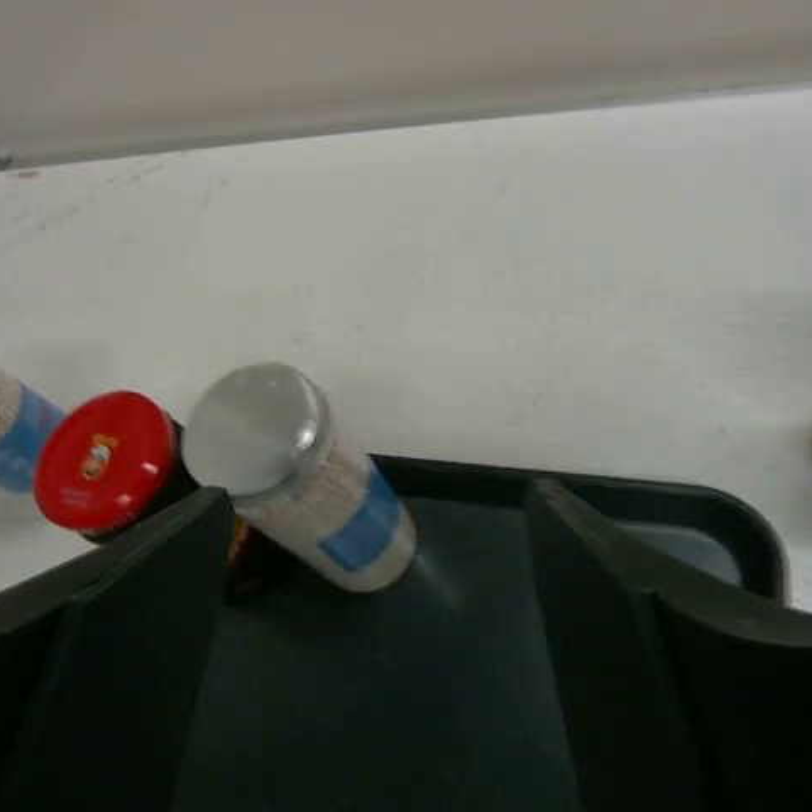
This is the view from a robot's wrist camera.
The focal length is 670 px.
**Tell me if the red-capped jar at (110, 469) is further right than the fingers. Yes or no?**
No.

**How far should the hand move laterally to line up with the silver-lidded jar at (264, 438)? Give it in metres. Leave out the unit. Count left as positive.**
+0.05

